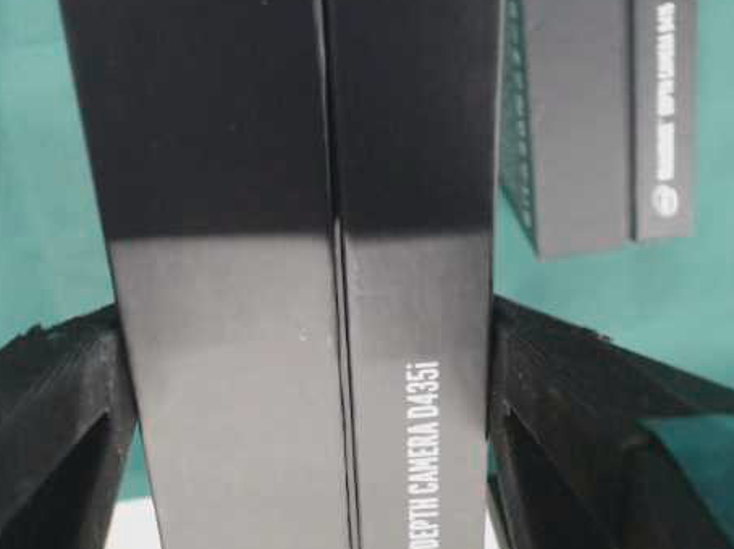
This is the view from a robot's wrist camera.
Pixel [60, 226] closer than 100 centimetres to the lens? Yep
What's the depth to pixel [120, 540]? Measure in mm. Approx. 516 millimetres
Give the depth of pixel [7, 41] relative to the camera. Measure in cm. Approx. 38.8 centimetres
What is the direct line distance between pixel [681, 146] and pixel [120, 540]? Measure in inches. Approx. 13.1 inches
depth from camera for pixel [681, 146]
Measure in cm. Approx. 35.6 centimetres
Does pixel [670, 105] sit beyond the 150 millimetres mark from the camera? Yep
